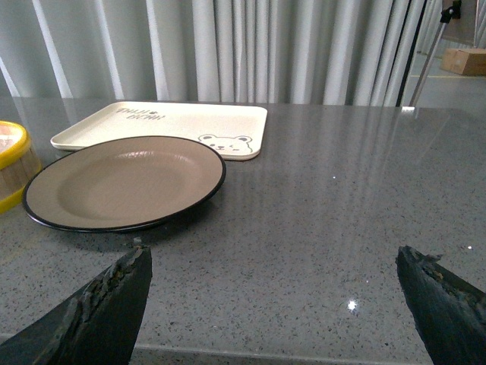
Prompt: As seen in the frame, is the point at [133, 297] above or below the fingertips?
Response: Below.

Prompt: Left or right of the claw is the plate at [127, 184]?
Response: Left.

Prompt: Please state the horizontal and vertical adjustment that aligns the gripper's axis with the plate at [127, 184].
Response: Left 0.158 m and down 0.123 m.

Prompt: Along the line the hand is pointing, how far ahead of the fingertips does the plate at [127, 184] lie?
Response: 0.261 m.

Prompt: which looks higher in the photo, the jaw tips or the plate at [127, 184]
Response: The plate at [127, 184].

